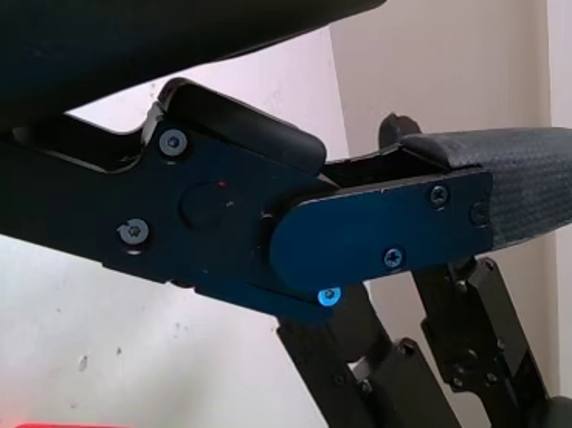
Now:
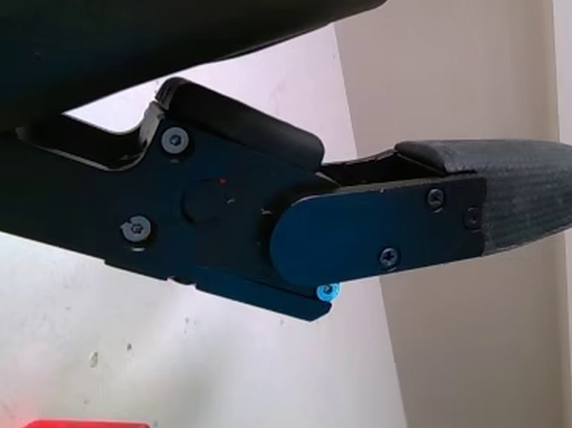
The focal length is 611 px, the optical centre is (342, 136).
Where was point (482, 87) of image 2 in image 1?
[476, 98]
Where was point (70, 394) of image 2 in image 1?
[58, 398]
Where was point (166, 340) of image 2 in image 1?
[156, 345]
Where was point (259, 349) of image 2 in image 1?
[249, 356]
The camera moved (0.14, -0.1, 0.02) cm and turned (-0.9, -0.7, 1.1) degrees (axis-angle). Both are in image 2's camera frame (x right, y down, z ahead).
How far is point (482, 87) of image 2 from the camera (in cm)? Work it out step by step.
Same point in image 1: (476, 98)
Lens distortion: small
With the camera's turn undone = (476, 98) rotated by (0.9, 0.7, -1.1) degrees = (483, 86)
Shift in x = 483 - 482 = 1 px, too small to triangulate
Depth by eye ≈ 51.4 cm
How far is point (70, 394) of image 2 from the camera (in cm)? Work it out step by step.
Same point in image 1: (58, 398)
Lens distortion: small
With the camera's turn undone = (58, 398) rotated by (0.9, 0.7, -1.1) degrees = (74, 391)
Shift in x = 74 - 70 = 4 px, too small to triangulate
Depth by eye ≈ 21.5 cm
